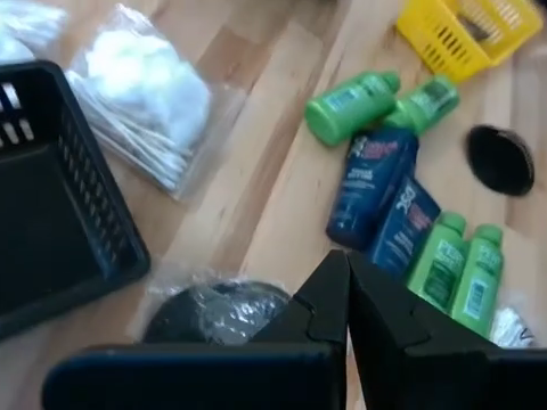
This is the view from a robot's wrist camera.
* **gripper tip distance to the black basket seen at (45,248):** 17 cm.
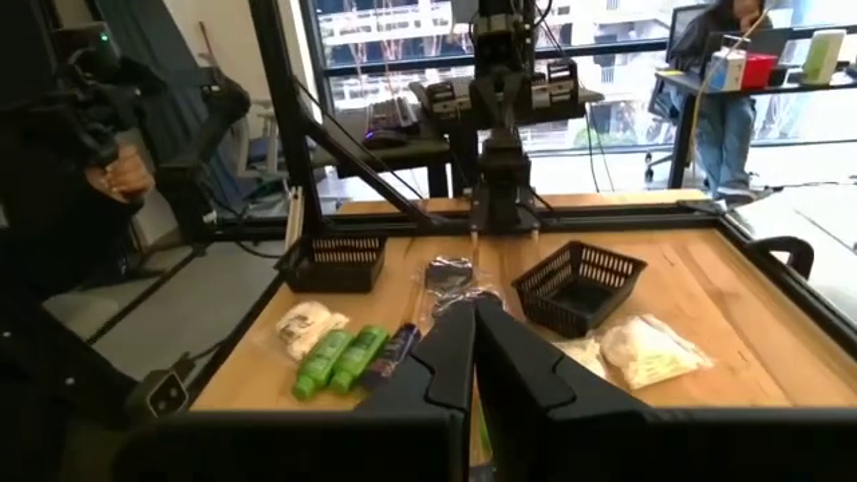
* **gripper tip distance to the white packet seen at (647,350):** 43 cm.
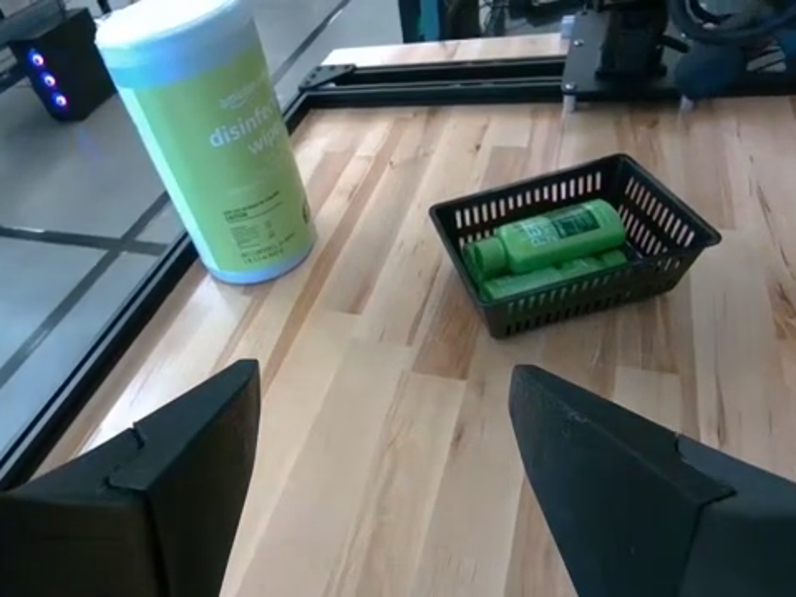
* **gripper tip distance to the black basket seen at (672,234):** 34 cm.
